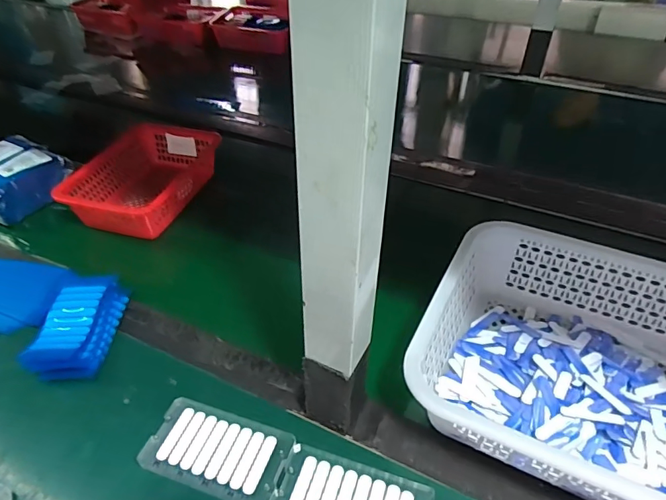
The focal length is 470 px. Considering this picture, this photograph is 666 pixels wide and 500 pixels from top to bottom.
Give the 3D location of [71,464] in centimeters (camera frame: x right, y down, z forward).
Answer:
(-23.1, 18.9, 39.3)

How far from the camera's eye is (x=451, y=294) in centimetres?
46.0

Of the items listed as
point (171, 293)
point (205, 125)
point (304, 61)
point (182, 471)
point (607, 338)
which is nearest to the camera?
point (304, 61)

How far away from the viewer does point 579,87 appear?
1043 millimetres

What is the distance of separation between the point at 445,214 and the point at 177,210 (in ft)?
1.290

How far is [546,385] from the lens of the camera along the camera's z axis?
0.431 meters

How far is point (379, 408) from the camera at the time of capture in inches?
16.88

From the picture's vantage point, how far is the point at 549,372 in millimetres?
445

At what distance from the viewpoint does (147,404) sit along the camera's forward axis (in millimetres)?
434

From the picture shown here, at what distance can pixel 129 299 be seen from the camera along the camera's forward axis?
21.54 inches

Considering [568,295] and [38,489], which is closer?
[38,489]

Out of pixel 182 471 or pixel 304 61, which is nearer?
pixel 304 61

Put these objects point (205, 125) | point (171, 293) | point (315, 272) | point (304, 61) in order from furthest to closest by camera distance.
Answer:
point (205, 125) > point (171, 293) > point (315, 272) > point (304, 61)

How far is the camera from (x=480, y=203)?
0.712 m

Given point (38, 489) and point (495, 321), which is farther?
point (495, 321)

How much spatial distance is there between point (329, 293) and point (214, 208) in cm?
43.1

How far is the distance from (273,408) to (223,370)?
0.069 metres

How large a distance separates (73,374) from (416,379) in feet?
1.108

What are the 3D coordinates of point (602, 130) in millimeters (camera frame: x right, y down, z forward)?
(1167, -509, 2114)

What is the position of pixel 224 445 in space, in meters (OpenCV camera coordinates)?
(-0.095, 0.171, 0.395)

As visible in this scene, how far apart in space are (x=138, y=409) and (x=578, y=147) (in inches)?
88.10

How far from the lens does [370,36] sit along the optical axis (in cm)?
20.3

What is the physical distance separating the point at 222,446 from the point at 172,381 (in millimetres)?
96
